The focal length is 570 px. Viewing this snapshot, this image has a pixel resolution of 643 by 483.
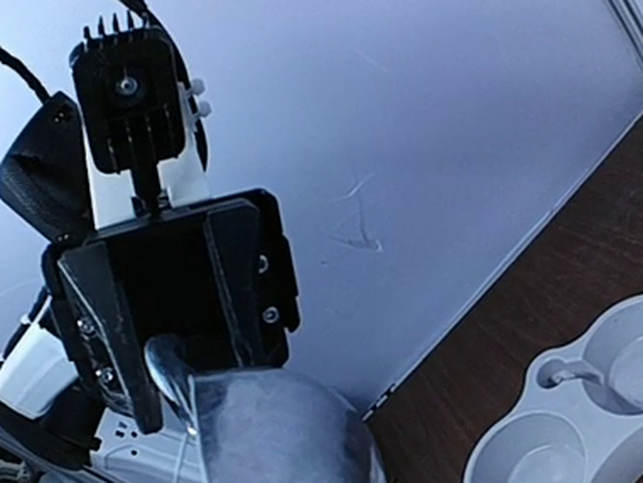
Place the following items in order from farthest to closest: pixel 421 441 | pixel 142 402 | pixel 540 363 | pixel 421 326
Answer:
pixel 421 326, pixel 421 441, pixel 540 363, pixel 142 402

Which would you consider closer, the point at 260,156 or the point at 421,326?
the point at 260,156

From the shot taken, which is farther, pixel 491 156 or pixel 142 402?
pixel 491 156

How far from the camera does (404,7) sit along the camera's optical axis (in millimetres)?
652

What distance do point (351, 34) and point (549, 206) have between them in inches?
14.45

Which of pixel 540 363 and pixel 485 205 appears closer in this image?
pixel 540 363

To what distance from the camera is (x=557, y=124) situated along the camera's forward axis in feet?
2.483

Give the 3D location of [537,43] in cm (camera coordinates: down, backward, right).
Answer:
(-27.7, -71.3, 28.7)

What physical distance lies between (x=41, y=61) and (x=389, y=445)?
0.612 meters

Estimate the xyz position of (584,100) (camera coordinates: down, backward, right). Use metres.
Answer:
(-0.213, -0.758, 0.378)

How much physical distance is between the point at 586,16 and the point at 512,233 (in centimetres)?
34.2

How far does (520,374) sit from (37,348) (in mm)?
496

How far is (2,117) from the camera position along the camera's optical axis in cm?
56.3

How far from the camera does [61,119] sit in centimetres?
26.6

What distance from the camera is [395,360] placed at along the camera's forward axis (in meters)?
0.788

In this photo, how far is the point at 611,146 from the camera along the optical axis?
0.737 m

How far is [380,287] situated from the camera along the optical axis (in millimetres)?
750

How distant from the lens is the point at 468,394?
647mm

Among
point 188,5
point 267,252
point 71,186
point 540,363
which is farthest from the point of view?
point 188,5

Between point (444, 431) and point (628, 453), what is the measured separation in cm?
25.5

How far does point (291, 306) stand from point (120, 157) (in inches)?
3.94

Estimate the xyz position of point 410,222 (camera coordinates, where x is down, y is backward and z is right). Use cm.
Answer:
(-2.5, -73.6, 11.6)

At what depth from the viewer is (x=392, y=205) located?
72.2 cm
